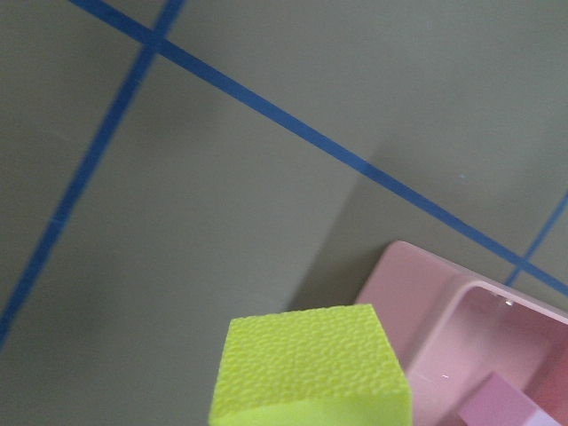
Operator: Estimate how far from the lens the surface at x=364, y=286 is. (Unit: metres)
Robot: 0.371
Operator: What depth does the camera see the surface at x=222, y=404 at, in metres?
Robot: 0.102
Operator: What's the depth to the surface at x=404, y=34, in metres?
Robot: 0.304
Operator: Distance of the surface at x=398, y=248 from the lens, in metres?
Robot: 0.355
Operator: Would the surface at x=41, y=133 be more than 0.2 meters from the camera in this shot? Write 1 for yes and 0 for no.
Robot: 1
Operator: Is the surface at x=406, y=76 less than 0.1 meters away from where the picture was taken? Write 1 for yes and 0 for no.
Robot: 0
Operator: Quick check: how far is the surface at x=398, y=248 from the surface at x=406, y=76, in metres?
Robot: 0.140
